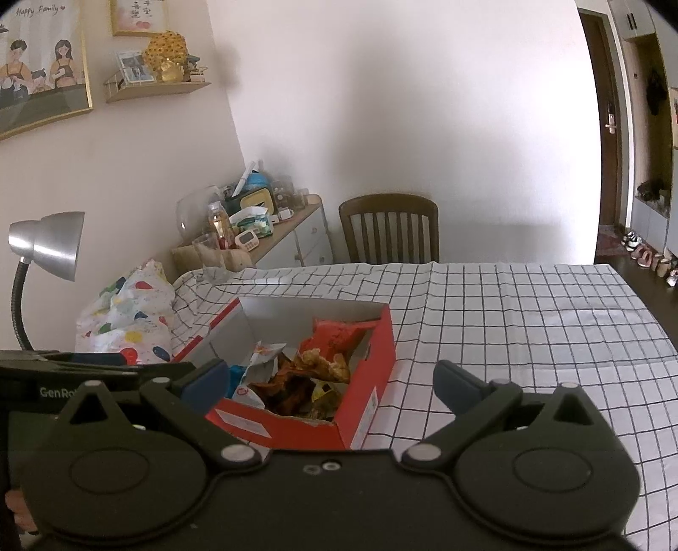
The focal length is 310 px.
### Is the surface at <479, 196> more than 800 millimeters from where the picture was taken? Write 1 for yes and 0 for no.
1

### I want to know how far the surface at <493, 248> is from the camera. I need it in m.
It's about 1.248 meters away.

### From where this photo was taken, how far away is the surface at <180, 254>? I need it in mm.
The surface at <180, 254> sits about 980 millimeters away.

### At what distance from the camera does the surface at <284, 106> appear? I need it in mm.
1214 millimeters or so.

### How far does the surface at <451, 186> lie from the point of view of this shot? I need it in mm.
It's 1183 millimeters away.

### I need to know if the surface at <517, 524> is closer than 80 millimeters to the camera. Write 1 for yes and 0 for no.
1

